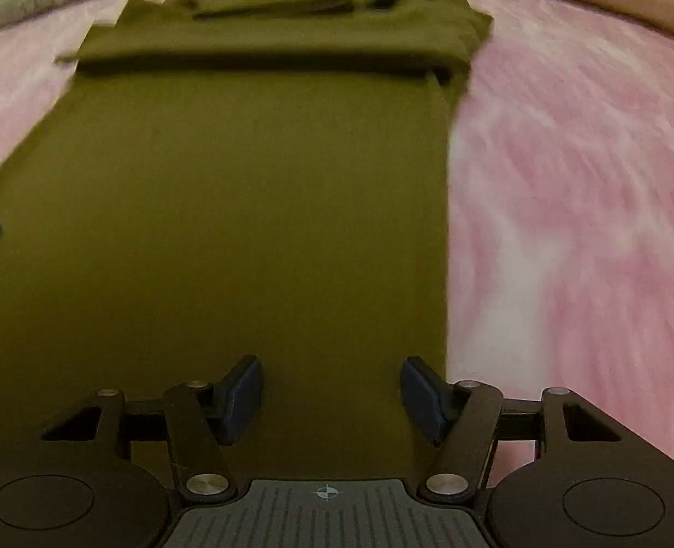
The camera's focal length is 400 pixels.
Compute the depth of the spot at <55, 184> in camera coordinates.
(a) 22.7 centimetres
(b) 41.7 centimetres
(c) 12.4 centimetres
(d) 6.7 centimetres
(a)
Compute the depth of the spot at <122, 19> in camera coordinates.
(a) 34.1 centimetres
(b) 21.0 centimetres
(a)
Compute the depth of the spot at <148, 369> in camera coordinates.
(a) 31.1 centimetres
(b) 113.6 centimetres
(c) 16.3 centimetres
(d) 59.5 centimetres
(c)
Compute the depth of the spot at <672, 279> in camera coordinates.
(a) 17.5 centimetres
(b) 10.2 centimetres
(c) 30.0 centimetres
(a)
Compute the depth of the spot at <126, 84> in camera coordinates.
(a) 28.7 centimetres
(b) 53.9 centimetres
(a)
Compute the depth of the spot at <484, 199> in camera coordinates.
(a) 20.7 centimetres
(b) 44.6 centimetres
(a)
